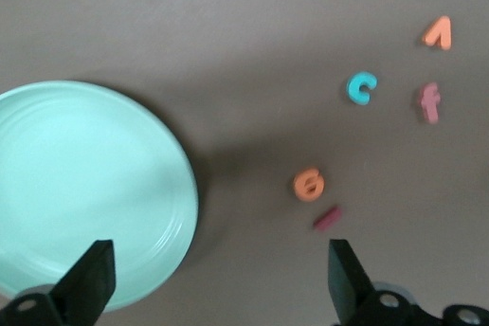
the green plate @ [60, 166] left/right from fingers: 14.3 centimetres left
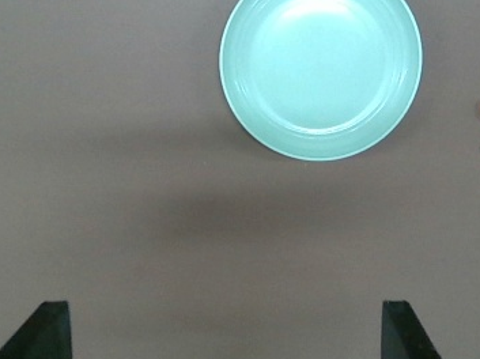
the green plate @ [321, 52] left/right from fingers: 7.0 centimetres right
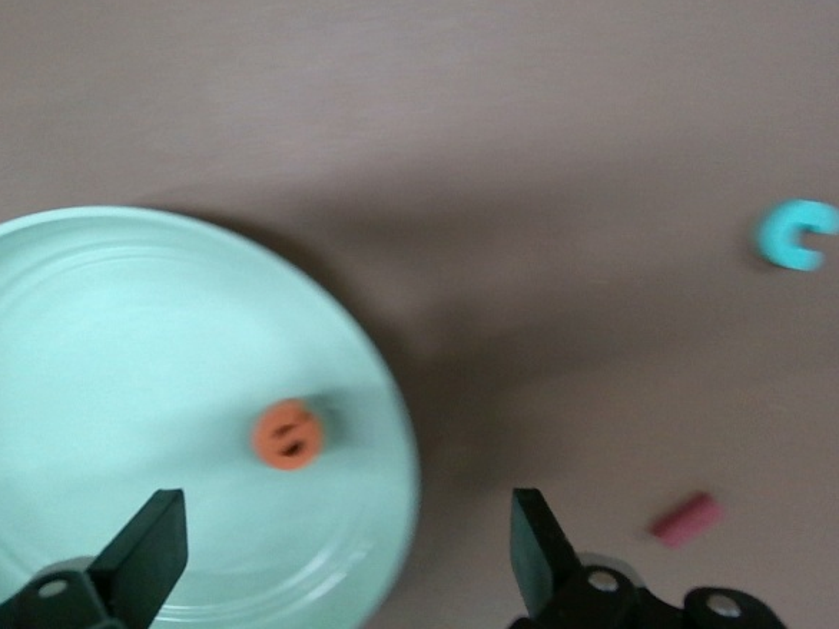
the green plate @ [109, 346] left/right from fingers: 9.3 centimetres left
